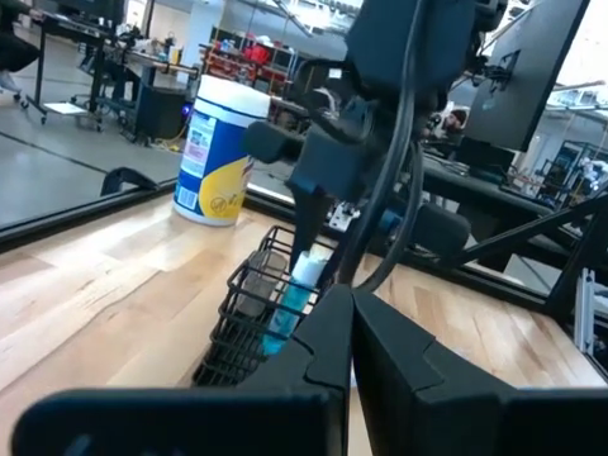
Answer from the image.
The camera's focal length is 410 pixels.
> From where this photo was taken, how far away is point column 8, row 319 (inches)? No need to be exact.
10 inches
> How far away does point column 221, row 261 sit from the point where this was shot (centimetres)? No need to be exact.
40 centimetres
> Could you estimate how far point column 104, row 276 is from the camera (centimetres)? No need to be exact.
32 centimetres
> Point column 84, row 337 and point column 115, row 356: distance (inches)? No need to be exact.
1 inch
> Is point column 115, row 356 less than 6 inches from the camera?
no
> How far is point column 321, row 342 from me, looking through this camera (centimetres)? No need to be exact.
7 centimetres
